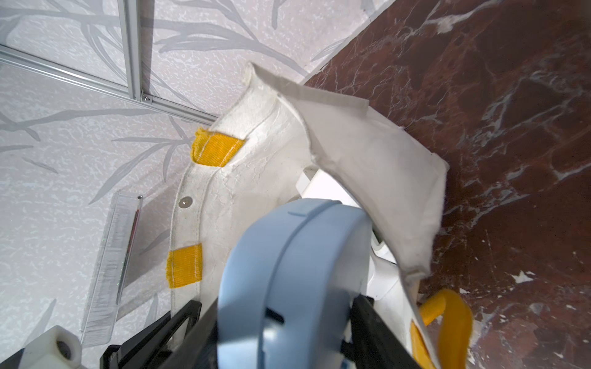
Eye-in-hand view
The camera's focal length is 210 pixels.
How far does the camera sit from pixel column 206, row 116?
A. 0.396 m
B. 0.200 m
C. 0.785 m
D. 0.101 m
C

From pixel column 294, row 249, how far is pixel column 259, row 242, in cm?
1.4 cm

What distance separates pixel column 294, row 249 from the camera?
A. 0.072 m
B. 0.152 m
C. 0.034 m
A

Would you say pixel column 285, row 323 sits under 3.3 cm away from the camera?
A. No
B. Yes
A

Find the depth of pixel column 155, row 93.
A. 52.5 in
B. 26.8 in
B

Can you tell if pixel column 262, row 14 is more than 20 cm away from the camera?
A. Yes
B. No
A

